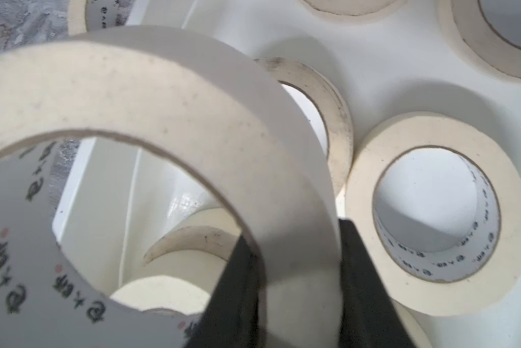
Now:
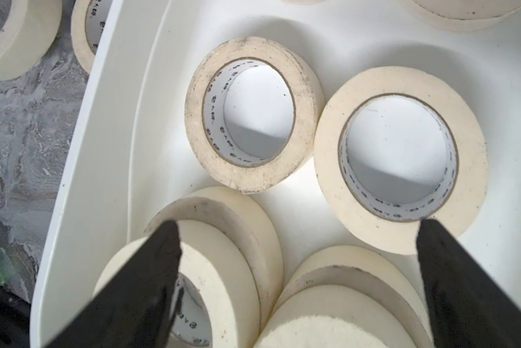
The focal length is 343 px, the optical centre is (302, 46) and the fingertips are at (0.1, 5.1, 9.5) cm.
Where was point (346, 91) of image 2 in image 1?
[387, 135]
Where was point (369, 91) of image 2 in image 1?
[414, 140]
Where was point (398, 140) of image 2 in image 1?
[428, 186]
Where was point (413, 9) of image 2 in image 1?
[466, 55]
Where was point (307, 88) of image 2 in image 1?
[345, 125]
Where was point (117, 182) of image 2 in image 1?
[117, 206]
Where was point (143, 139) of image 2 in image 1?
[147, 161]
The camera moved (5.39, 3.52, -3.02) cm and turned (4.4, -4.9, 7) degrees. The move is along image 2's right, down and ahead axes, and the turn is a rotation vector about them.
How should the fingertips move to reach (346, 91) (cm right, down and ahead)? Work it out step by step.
In image 1: (387, 135)
Lens distortion: small
Without the rotation = (387, 135) rotated by (-4.4, 4.9, -7) degrees = (434, 153)
Shift in x = 434 - 346 = 88 px
Pixels from centre = 434 - 302 = 132 px
Depth = (focal length * move right - pixels from centre * move ahead) / shift = (343 * 5.39 - 132 * (-3.02)) / 88 = (1848.77 - (-398.64)) / 88 = 2247.41 / 88 = 25.5 cm
Right of the camera: about 3.3 cm
Down from the camera: about 3.1 cm
Offset = (right, down, depth) - fingertips = (3.3, 3.1, 25.5) - (0.1, 5.1, 9.5) = (3.2, -2.0, 16.0) cm
Would the fingertips close on that exact spot? no
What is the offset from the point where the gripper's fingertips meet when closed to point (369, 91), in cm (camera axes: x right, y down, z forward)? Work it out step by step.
In image 1: (414, 140)
Lens distortion: small
Without the rotation = (414, 140) rotated by (-4.4, 4.9, -7) degrees = (464, 156)
Shift in x = 464 - 369 = 95 px
Pixels from centre = 464 - 302 = 162 px
Depth = (focal length * move right - pixels from centre * move ahead) / shift = (343 * 5.39 - 162 * (-3.02)) / 95 = (1848.77 - (-489.24)) / 95 = 2338.01 / 95 = 24.6 cm
Right of the camera: about 4.9 cm
Down from the camera: about 3.0 cm
Offset = (right, down, depth) - fingertips = (4.9, 3.0, 24.6) - (0.1, 5.1, 9.5) = (4.8, -2.1, 15.1) cm
Would the fingertips close on that exact spot? no
